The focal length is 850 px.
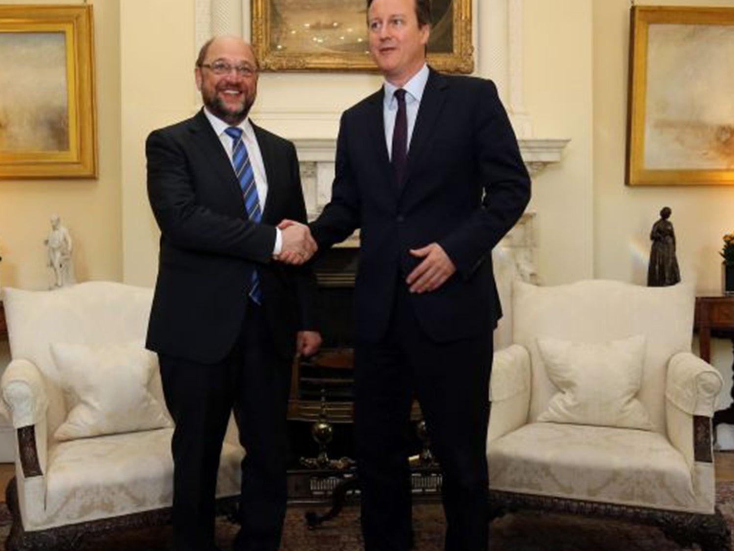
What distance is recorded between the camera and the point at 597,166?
4.97m

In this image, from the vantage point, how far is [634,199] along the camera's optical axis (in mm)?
5000

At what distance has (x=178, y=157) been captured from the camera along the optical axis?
8.38 feet

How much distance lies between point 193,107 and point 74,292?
4.89 ft

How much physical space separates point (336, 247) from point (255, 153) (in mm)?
1797

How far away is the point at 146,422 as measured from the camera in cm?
309

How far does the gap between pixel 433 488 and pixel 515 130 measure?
78.5 inches

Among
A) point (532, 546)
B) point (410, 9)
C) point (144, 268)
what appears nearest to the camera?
point (410, 9)

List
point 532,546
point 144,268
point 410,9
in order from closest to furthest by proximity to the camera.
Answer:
point 410,9 → point 532,546 → point 144,268

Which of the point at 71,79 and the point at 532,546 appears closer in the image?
the point at 532,546

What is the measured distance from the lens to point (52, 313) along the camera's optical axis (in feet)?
10.4

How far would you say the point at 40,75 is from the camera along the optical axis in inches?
182

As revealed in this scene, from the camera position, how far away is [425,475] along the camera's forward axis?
375 cm

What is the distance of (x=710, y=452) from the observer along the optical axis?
108 inches

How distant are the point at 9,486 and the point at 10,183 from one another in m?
2.11

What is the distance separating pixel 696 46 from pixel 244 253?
3.59m

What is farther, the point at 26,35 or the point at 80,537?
the point at 26,35

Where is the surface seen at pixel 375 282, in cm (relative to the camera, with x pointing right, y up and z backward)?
(2, -2, -248)

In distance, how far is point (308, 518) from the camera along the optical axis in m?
3.43

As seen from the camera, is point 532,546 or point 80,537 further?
point 532,546

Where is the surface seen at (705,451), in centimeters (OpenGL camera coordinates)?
(107, -55, -272)

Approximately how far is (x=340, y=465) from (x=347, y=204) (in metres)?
1.48

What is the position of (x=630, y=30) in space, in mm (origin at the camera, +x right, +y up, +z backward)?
(1505, 1400, -4962)
